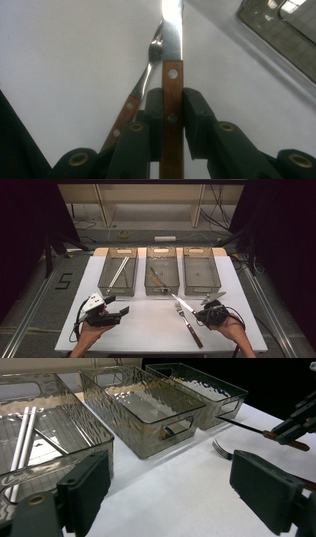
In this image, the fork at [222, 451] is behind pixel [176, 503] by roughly 104 mm.
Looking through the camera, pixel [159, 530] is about 200 mm away.
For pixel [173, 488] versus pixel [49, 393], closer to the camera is pixel [173, 488].
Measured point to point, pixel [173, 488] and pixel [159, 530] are 68 mm apart.
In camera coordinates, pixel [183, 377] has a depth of 566 mm.
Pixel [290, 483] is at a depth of 60 mm.
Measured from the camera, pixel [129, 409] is 419 mm away.
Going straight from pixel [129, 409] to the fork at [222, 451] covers 247 mm.
